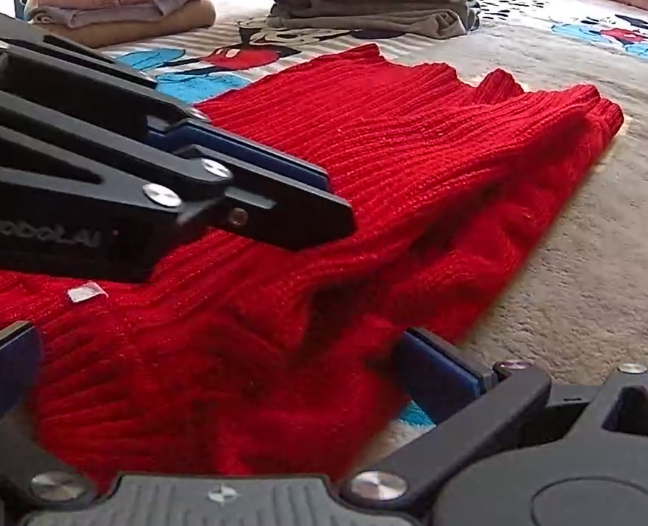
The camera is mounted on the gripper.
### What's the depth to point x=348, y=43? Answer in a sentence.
I'd say 500 mm.

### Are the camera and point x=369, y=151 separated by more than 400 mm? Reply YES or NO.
NO.

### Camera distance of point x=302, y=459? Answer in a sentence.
I'd estimate 129 mm.

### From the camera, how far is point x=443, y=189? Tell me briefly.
Depth: 181 mm.

